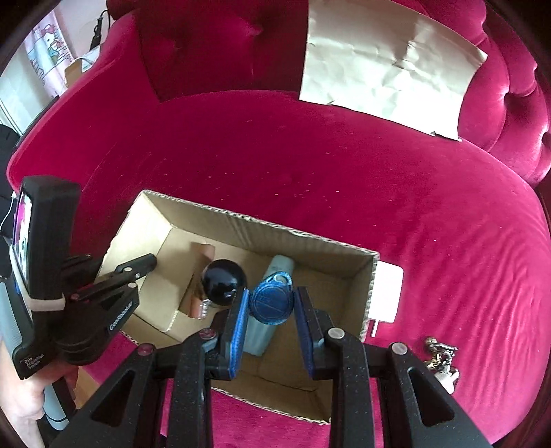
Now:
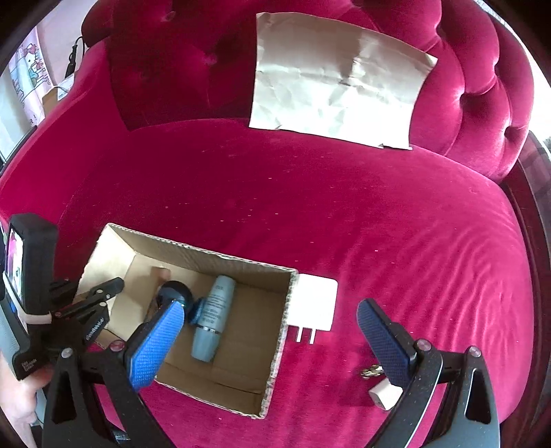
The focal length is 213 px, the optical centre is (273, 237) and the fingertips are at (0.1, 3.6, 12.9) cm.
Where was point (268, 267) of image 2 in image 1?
[349, 248]
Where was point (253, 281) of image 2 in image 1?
[318, 262]
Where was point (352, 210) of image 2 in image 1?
[411, 195]
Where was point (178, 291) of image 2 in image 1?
[230, 272]
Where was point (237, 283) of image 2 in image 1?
[296, 264]
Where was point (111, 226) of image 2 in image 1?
[146, 193]
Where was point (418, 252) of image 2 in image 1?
[470, 246]
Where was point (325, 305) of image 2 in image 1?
[392, 294]
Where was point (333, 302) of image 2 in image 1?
[399, 291]
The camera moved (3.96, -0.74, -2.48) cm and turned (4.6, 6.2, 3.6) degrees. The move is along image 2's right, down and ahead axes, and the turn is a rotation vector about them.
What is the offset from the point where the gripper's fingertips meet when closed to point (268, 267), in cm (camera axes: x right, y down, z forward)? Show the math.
Same point in image 1: (349, 248)
Lens distortion: small
With the camera's turn undone = (349, 248) rotated by (-4.6, -6.2, -3.6) degrees = (325, 261)
Parallax in x = 325 - 268 = 57 px
Pixels from centre = 325 - 273 = 52 px
Depth = (focal length × move right - pixels from centre × move ahead) / parallax = (213 × 3.96 - 52 × (-2.48)) / 57 = (843.48 - (-128.96)) / 57 = 972.44 / 57 = 17.1 cm
Right of the camera = (x - centre x) × depth / focal length = (268 - 273) × 17.1 / 213 = -0.4 cm
Down from the camera = (y - centre y) × depth / focal length = (267 - 237) × 17.1 / 213 = 2.4 cm
From the fingertips = (right, down, depth) - fingertips = (-0.4, 2.4, 17.1) - (0.1, 3.6, 12.9) = (-0.5, -1.2, 4.2) cm
Between the fingers? no
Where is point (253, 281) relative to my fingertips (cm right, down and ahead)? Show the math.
Same point in image 1: (318, 262)
Lens distortion: small
With the camera's turn undone = (318, 262) rotated by (-4.6, -6.2, -3.6) degrees = (297, 277)
Parallax in x = 297 - 253 = 44 px
Pixels from centre = 297 - 273 = 24 px
Depth = (focal length × move right - pixels from centre × move ahead) / parallax = (213 × 3.96 - 24 × (-2.48)) / 44 = (843.48 - (-59.52)) / 44 = 903 / 44 = 20.5 cm
Right of the camera = (x - centre x) × depth / focal length = (253 - 273) × 20.5 / 213 = -1.9 cm
Down from the camera = (y - centre y) × depth / focal length = (281 - 237) × 20.5 / 213 = 4.2 cm
From the fingertips = (right, down, depth) - fingertips = (-1.9, 4.2, 20.5) - (0.1, 3.6, 12.9) = (-2.0, 0.6, 7.6) cm
Between the fingers? no
